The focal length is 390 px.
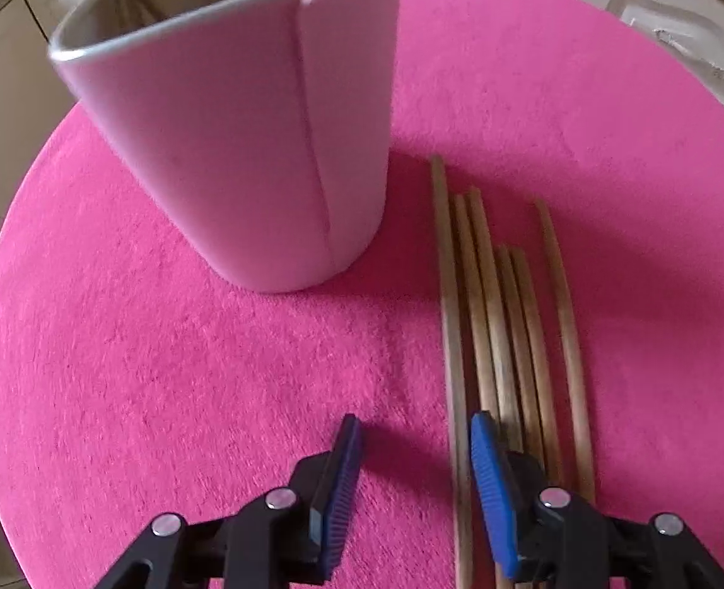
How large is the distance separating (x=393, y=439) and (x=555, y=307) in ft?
0.251

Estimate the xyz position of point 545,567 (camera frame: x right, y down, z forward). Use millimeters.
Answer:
(34, 53, 55)

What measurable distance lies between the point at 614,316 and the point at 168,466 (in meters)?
0.179

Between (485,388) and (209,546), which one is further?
(485,388)

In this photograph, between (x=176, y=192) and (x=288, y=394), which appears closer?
(x=176, y=192)

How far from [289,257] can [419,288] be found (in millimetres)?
48

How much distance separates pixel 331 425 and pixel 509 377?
6.2 centimetres

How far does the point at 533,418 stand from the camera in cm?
11.6

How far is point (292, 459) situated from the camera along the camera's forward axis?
0.386 feet

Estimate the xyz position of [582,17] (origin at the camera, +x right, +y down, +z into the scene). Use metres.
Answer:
(0.160, -0.225, 0.210)

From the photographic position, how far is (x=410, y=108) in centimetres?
16.8

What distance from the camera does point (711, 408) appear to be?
0.112m

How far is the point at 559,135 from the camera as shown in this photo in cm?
16.2

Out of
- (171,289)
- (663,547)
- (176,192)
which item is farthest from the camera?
(171,289)

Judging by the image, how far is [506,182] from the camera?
5.97 inches

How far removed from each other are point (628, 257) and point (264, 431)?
0.161 meters

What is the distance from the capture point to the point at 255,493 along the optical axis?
11.4cm

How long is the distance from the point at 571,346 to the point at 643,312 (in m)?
0.043

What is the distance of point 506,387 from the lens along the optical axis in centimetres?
12.0

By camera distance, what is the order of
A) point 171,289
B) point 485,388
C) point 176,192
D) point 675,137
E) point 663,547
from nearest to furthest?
1. point 663,547
2. point 176,192
3. point 485,388
4. point 171,289
5. point 675,137

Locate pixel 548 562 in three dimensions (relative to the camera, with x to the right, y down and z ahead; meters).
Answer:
(0.034, 0.051, 0.055)

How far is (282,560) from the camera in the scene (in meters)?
0.063

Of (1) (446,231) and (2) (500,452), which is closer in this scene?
(2) (500,452)
